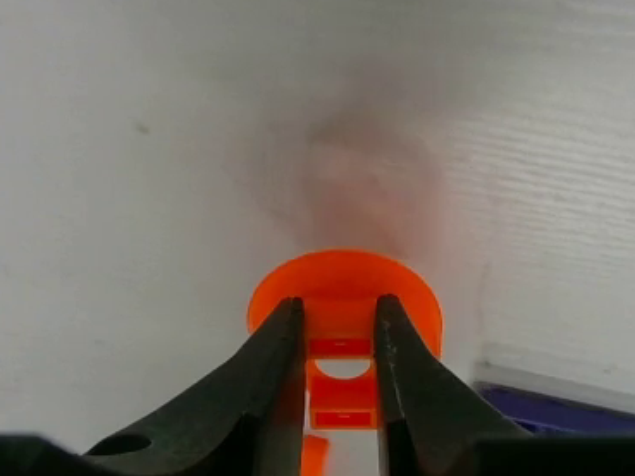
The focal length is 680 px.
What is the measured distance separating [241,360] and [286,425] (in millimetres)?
12

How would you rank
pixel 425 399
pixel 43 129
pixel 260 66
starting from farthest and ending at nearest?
pixel 43 129 > pixel 260 66 > pixel 425 399

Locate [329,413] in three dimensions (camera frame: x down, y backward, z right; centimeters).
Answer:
(3.9, -15.4, 0.3)

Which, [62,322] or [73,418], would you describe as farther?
[73,418]

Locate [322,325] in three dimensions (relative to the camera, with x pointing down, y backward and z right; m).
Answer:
(0.019, -0.145, 0.001)

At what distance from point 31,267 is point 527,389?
0.164 m

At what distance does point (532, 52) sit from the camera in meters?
0.153

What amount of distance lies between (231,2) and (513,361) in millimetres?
132

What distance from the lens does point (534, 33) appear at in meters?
0.151

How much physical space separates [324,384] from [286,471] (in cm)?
5.4

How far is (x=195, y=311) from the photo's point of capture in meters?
0.223

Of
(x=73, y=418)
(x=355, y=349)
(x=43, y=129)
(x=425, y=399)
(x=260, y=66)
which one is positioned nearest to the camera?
(x=425, y=399)

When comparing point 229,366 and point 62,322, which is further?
point 62,322

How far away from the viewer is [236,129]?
0.182 meters

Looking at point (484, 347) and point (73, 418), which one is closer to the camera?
point (484, 347)

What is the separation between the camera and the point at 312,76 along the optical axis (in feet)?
0.553

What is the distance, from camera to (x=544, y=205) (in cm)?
17.5

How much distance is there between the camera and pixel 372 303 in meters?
0.146

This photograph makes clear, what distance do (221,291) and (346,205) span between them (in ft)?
0.175

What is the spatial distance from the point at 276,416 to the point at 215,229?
0.383ft

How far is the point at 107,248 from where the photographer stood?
8.48 inches

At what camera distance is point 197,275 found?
21.4 centimetres

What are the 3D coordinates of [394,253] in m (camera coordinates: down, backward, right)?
(0.004, -0.194, 0.022)
